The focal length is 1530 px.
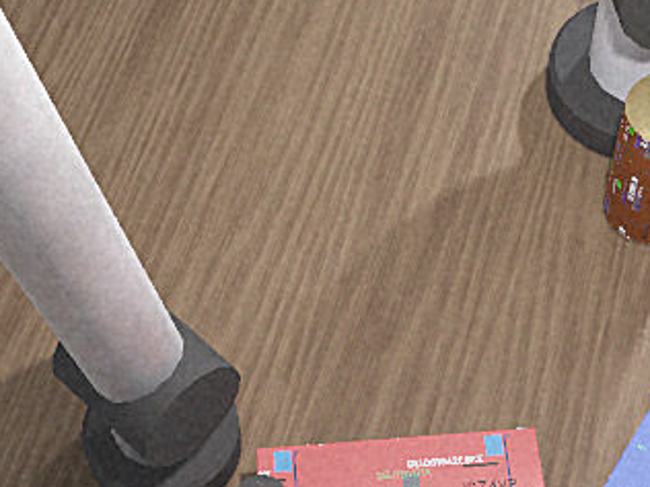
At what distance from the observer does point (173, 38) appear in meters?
1.239

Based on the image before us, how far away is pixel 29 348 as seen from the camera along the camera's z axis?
108.2 cm

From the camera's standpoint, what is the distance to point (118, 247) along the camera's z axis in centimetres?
78.4

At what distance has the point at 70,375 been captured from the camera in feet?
3.065

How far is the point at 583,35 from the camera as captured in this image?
1183mm

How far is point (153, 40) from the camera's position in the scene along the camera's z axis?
1.238 metres
